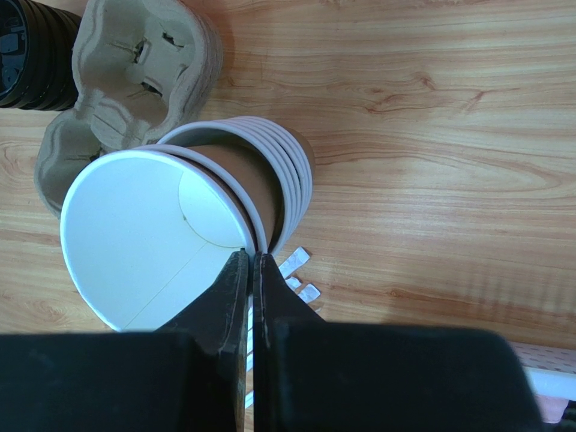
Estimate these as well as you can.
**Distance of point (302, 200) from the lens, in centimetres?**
23.1 cm

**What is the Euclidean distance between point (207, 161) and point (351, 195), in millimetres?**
218 mm

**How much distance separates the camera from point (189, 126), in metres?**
0.190 m

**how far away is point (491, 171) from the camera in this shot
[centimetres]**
31.7 cm

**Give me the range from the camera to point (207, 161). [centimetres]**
14.7 cm

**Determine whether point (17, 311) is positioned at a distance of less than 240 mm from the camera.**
no

